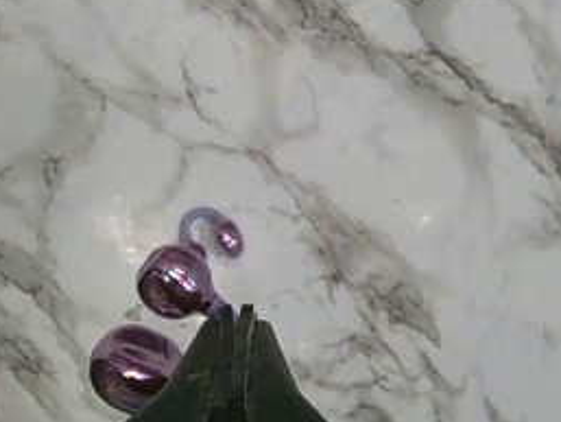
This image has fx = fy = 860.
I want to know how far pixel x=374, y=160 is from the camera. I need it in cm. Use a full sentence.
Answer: In camera coordinates, pixel x=374, y=160 has a depth of 41.2 cm.
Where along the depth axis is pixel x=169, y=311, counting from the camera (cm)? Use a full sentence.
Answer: Pixel x=169, y=311 is at a depth of 14.8 cm.
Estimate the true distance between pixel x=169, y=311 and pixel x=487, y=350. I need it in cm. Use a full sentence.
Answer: The straight-line distance between pixel x=169, y=311 and pixel x=487, y=350 is 31.7 cm.
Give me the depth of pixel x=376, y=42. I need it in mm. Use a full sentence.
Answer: Pixel x=376, y=42 sits 413 mm from the camera.
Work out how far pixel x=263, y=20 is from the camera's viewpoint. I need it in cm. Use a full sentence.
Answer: Pixel x=263, y=20 has a depth from the camera of 39.1 cm.
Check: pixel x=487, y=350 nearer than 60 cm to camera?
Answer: Yes
